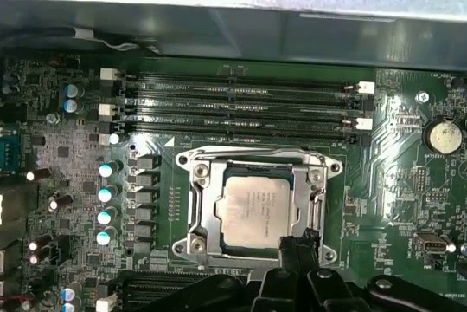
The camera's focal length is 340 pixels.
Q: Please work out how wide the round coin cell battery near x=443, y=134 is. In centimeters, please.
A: about 2.4 centimeters
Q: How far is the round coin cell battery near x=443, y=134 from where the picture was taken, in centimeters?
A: about 21.0 centimeters
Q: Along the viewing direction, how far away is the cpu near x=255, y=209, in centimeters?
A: about 20.7 centimeters
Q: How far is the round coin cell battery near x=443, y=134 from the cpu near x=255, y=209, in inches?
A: about 4.9 inches
